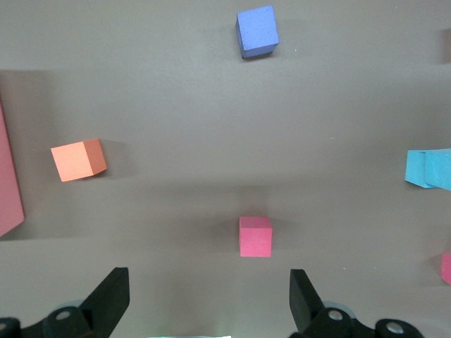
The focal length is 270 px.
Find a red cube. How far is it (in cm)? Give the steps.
Pixel: (254, 236)
Edge pixels: (255, 216), (255, 257)
Apparent span = 257 - 216 = 41 px
Actual span ≈ 8.0 cm
Distance = focal length × actual span / apparent span = 270 × 8.0 / 41 = 52.7 cm
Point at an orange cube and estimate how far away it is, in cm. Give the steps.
Pixel: (77, 160)
Edge pixels: (75, 142), (83, 177)
Apparent span = √((83 - 75)² + (177 - 142)²) = 36 px
Actual span ≈ 6.3 cm
Distance = focal length × actual span / apparent span = 270 × 6.3 / 36 = 47.2 cm
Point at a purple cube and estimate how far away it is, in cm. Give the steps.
Pixel: (256, 31)
Edge pixels: (237, 36), (276, 28)
Apparent span = √((276 - 237)² + (36 - 28)²) = 40 px
Actual span ≈ 6.3 cm
Distance = focal length × actual span / apparent span = 270 × 6.3 / 40 = 42.5 cm
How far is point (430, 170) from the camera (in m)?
0.48
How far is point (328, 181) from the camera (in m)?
0.55
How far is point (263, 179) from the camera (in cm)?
54.9
